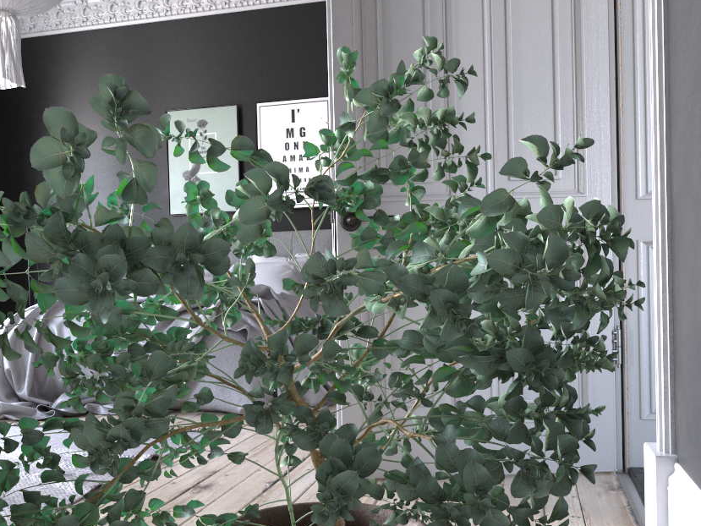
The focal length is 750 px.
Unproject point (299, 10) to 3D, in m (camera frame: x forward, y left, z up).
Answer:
(7.48, 0.50, 2.47)

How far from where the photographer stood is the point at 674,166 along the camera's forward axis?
5.52ft

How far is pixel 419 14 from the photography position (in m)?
2.91

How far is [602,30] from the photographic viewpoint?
2.91 m

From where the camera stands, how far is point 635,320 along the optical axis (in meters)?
2.89

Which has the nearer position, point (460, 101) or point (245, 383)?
point (460, 101)

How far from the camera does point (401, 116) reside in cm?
107

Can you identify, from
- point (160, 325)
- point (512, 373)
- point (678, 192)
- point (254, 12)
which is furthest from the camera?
point (254, 12)

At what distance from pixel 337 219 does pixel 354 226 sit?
0.23 ft

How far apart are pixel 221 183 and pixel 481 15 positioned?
197 inches

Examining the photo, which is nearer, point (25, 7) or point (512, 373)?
point (512, 373)

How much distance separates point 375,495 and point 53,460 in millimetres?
467

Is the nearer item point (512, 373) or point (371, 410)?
point (512, 373)

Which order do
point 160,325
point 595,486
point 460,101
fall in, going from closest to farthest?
point 595,486 < point 460,101 < point 160,325

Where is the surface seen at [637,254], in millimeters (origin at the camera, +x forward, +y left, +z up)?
(2897, -1097, 29)

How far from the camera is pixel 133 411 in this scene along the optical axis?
736 mm

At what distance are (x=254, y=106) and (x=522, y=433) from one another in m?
7.04

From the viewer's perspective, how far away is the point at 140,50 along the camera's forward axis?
25.8 ft

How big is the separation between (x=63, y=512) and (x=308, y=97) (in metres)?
6.62

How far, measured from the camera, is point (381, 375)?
3.92ft

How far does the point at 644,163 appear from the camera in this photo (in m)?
2.92

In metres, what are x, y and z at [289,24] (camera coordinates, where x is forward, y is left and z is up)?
(7.50, 0.60, 2.34)

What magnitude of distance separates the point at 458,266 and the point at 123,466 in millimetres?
600
